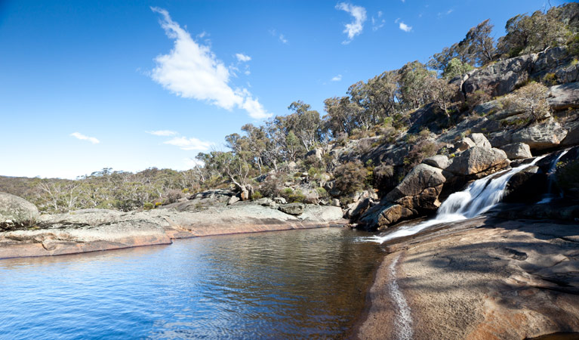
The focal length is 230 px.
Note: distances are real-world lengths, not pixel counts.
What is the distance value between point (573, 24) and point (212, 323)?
209ft

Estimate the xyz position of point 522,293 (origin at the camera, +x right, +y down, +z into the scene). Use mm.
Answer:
(6406, 3401, 6242)

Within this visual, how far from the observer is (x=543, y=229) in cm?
946

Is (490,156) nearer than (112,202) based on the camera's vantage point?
Yes

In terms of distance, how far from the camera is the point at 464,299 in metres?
6.58

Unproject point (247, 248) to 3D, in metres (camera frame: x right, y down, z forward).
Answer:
(-3.69, 6.95, 20.14)

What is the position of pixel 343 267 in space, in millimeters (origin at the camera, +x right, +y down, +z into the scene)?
(2998, 5426, 12672)

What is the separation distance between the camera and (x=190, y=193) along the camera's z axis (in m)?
68.8

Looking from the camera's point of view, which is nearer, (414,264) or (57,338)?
(57,338)

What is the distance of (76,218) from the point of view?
23.4m

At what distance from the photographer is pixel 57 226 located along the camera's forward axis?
70.3 ft

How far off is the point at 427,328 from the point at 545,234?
7363 millimetres

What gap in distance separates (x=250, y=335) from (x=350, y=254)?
10372 millimetres

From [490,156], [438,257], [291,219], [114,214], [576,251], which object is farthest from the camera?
[291,219]

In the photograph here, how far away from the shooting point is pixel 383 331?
19.9ft

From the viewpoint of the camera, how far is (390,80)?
2596 inches

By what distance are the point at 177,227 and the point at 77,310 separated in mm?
21108

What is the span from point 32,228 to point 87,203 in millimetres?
51690

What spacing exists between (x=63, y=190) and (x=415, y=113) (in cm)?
9058

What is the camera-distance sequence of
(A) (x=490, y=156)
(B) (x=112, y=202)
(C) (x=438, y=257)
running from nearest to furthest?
(C) (x=438, y=257) → (A) (x=490, y=156) → (B) (x=112, y=202)

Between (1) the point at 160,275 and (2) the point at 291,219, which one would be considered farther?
(2) the point at 291,219

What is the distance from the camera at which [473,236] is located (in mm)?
11188

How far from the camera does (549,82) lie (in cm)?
2755
